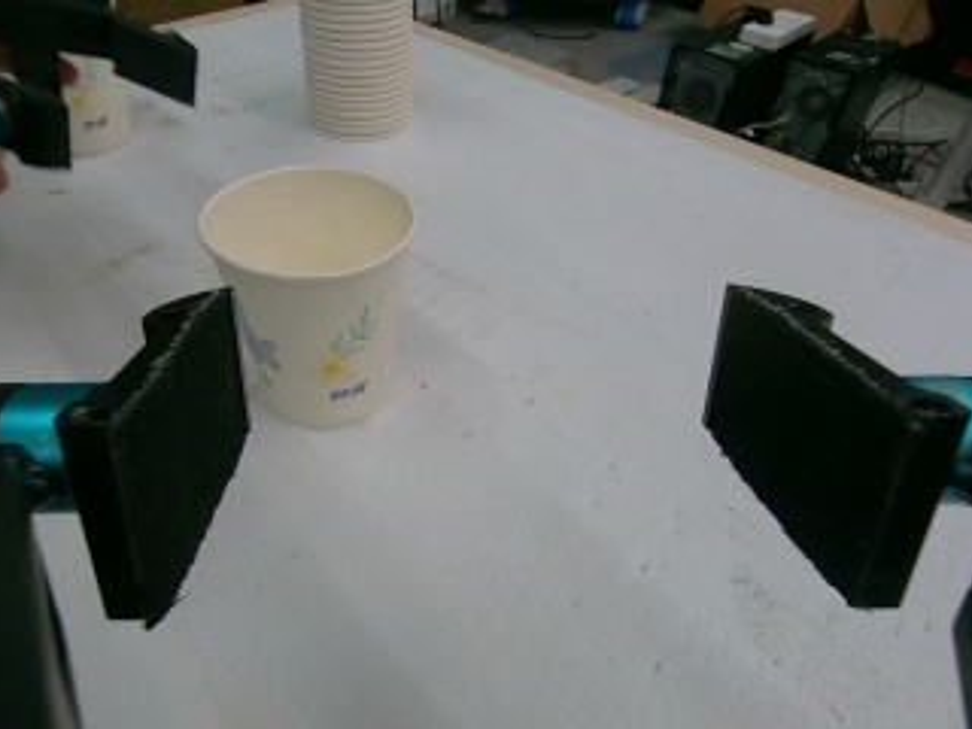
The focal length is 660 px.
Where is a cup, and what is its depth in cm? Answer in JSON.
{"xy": [305, 226], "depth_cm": 25.7}
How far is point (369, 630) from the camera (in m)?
0.203
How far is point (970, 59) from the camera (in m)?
2.186
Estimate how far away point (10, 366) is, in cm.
28.2
